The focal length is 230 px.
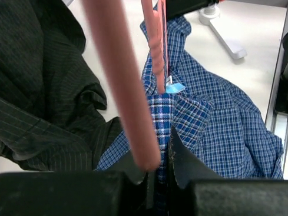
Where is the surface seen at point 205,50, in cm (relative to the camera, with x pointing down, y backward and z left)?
(-15.6, -61.0, -16.6)

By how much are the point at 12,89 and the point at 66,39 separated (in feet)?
1.06

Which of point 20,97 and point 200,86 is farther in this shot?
point 20,97

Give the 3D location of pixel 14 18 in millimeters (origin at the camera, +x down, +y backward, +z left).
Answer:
(-165, -435, 240)

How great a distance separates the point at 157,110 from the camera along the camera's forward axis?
115 mm

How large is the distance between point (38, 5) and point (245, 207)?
69.0 centimetres

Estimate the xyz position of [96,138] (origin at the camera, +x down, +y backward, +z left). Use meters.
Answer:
(0.068, -0.521, 0.104)

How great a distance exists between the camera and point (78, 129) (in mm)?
550

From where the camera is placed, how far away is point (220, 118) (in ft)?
0.99

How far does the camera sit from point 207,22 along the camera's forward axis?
2.114 feet

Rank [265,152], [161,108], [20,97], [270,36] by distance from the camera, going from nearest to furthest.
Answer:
[161,108] < [265,152] < [20,97] < [270,36]

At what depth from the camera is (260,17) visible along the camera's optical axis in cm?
63.3

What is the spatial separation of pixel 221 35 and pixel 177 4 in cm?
35.8

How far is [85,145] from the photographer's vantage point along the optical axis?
471mm

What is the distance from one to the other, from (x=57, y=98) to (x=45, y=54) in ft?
0.53

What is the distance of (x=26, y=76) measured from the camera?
43.0 cm

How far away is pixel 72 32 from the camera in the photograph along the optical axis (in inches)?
26.51

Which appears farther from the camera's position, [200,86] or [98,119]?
[98,119]

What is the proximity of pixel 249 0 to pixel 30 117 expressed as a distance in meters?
0.72

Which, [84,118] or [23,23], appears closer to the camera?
[23,23]

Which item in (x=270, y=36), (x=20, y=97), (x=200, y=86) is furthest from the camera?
(x=270, y=36)

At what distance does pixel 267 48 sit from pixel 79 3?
2.095 feet

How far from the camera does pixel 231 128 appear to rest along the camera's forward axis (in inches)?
11.98
